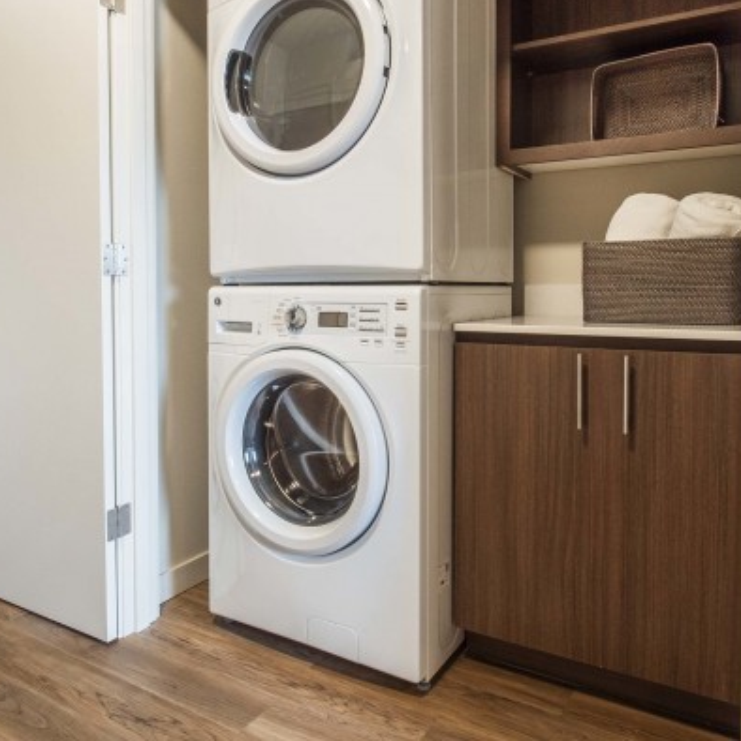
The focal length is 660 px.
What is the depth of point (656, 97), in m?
1.783
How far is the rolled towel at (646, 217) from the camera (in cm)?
161.5
